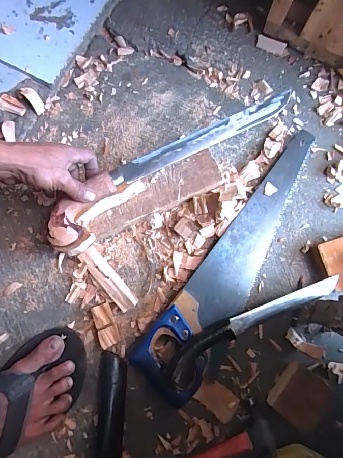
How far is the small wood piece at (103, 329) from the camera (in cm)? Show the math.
Endpoints: (99, 304), (111, 347)
Actual size: about 6.7 cm
Size in pixels = sqrt((111 - 99)^2 + (347 - 304)^2) = 45 px
Focal length: about 330 px
Depth = focal length * actual size / size in pixels = 330 * 6.7 / 45 = 49.1 cm
